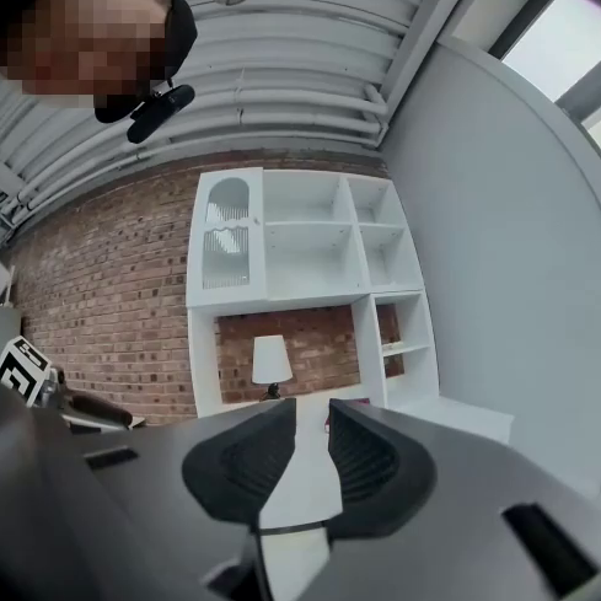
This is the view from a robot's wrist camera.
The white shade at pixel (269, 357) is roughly 13 cm across.
